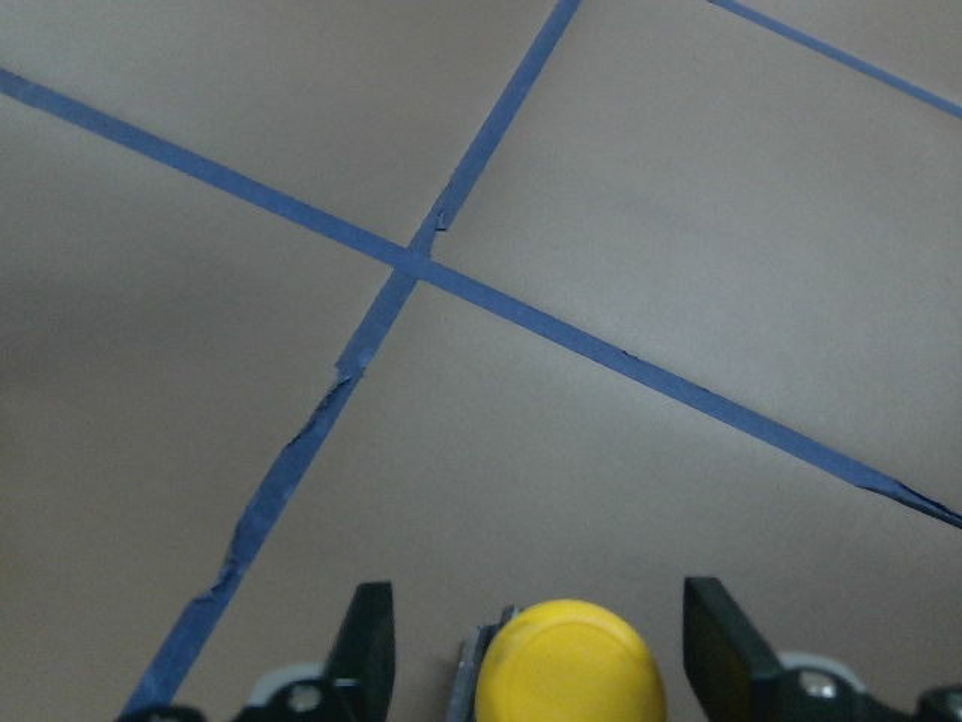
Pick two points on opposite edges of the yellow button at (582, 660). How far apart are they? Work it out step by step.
Real span: about 3.4 cm
Edge pixels: (483, 660), (653, 660)
Apparent span = 653 - 483 = 170 px
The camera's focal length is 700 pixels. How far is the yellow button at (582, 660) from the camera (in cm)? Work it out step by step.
Distance = focal length * real span / apparent span = 700 * 3.4 / 170 = 14.0 cm
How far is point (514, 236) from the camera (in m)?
0.280
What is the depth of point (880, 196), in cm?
33.2
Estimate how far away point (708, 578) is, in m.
0.151
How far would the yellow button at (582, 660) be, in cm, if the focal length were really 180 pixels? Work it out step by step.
Distance = focal length * real span / apparent span = 180 * 3.4 / 170 = 3.6 cm
